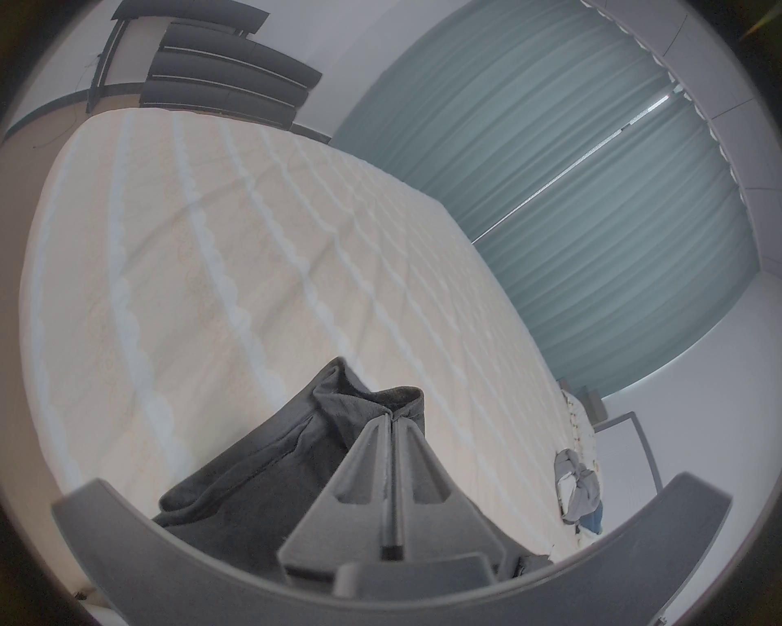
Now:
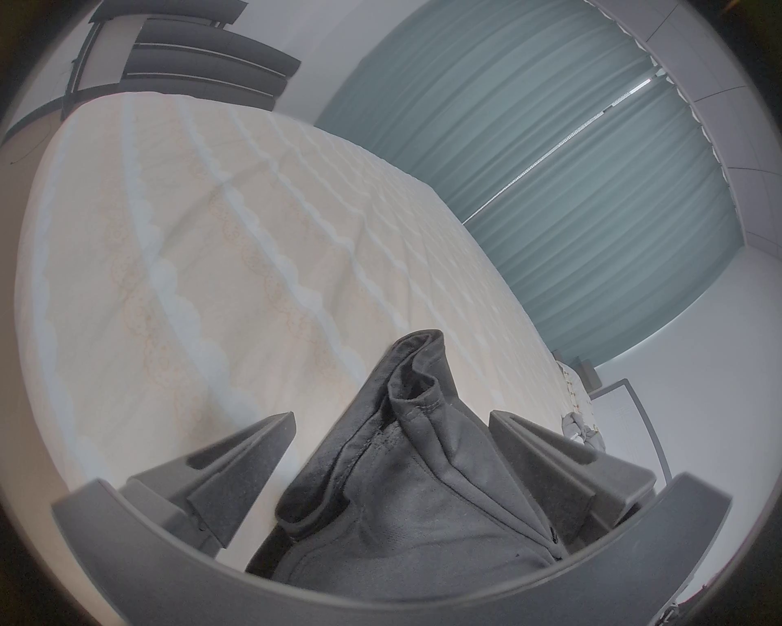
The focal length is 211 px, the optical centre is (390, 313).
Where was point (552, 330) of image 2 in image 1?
[561, 357]
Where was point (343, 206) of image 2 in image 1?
[316, 223]
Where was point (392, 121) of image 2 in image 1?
[409, 136]
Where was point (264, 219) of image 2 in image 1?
[220, 239]
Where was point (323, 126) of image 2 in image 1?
[343, 138]
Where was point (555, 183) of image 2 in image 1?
[571, 204]
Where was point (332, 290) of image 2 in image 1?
[269, 312]
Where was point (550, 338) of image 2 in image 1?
[558, 365]
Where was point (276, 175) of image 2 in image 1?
[249, 192]
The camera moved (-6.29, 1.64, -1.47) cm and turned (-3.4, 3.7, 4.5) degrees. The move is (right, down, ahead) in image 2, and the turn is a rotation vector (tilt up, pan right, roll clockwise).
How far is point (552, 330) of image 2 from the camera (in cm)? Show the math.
Match in image 1: (561, 357)
Lens distortion: too large to triangulate
Estimated depth ≈ 148.1 cm
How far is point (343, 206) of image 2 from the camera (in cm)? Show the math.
Match in image 1: (316, 223)
Lens distortion: too large to triangulate
Estimated depth ≈ 25.8 cm
